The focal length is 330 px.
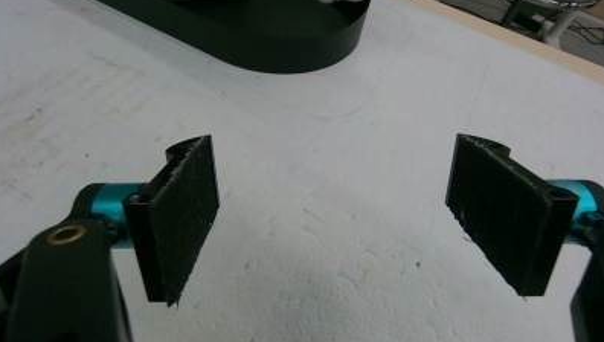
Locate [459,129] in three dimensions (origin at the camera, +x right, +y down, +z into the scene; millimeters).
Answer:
(111, -30, 231)

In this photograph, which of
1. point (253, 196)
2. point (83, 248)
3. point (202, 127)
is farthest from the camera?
point (202, 127)

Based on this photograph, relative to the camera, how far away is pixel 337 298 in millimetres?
153

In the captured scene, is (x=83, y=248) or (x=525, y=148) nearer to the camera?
(x=83, y=248)

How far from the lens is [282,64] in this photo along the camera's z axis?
238mm

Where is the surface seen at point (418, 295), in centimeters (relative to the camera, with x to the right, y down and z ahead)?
(5.6, 6.0, 15.8)

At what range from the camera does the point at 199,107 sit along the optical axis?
0.215m

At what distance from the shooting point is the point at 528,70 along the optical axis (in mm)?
286

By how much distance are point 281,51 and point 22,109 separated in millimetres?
162

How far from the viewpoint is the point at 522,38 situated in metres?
0.337

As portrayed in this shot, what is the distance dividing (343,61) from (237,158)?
125mm

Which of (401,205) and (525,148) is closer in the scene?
(401,205)

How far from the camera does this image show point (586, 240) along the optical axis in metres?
0.075

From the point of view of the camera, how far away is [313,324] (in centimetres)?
14.5

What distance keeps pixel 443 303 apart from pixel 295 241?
7.7cm

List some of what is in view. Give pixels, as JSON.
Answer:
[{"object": "tray", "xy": [289, 37]}]

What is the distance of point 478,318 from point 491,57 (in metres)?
0.234

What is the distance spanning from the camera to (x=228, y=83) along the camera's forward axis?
231mm
